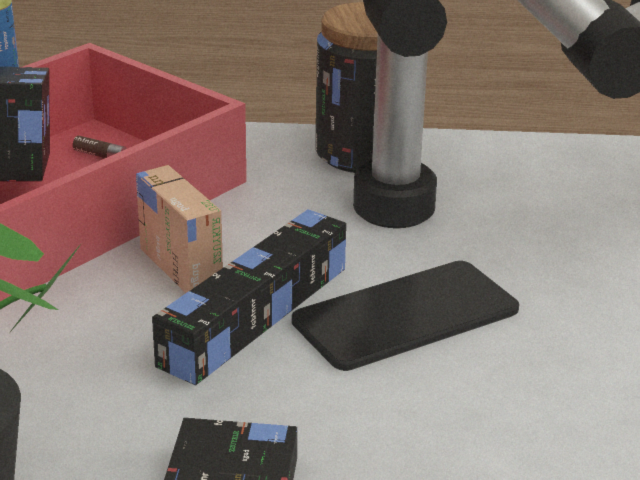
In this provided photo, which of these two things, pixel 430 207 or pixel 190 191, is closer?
pixel 190 191

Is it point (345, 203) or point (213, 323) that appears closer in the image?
point (213, 323)

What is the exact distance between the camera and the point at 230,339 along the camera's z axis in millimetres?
879

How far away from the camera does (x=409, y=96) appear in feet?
3.285

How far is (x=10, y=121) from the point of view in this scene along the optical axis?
957 mm

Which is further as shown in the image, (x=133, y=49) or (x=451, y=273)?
(x=133, y=49)

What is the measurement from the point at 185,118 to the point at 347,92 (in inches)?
5.78

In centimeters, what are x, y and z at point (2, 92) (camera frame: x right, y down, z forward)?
(-23.7, -11.0, 95.1)

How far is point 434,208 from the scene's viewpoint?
3.487 feet

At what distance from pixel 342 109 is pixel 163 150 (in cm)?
17.1

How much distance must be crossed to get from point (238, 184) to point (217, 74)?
1886 millimetres

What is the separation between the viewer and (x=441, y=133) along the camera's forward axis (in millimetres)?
1205

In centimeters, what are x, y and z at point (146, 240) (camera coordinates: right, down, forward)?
(-13.6, 0.0, 99.7)

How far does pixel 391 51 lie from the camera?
0.969 meters

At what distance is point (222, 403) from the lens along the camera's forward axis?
845mm

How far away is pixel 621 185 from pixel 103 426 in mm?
530

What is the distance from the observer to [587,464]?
0.798 metres
